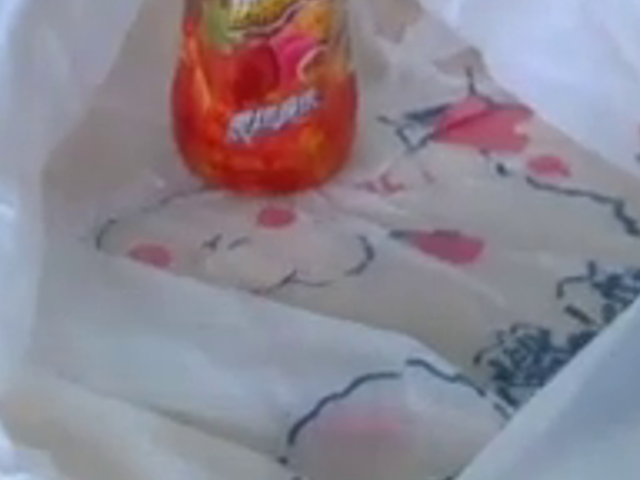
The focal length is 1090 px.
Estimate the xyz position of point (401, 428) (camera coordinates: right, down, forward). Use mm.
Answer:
(19, 46, 283)

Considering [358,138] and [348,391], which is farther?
[358,138]

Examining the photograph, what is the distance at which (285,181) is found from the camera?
1.208 ft

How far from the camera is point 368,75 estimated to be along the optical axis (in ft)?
1.400

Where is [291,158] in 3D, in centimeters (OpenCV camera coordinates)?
(-1.0, -2.7, 36.3)

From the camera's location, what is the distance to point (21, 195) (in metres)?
0.287

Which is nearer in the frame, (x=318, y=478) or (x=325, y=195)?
(x=318, y=478)

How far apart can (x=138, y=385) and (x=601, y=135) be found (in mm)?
198

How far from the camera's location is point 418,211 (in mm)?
368

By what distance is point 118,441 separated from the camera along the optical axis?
0.262 meters

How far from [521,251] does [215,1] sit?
12.3cm

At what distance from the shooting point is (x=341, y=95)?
365 millimetres

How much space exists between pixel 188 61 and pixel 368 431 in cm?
14.1

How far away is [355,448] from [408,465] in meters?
0.014

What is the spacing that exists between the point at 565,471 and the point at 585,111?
0.184 m

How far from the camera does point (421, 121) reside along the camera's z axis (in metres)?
0.411

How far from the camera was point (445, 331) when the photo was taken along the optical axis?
322 millimetres

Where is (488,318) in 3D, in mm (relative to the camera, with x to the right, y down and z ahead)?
(47, 22, 327)

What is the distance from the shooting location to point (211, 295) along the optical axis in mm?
321

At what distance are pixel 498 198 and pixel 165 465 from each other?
6.49 inches
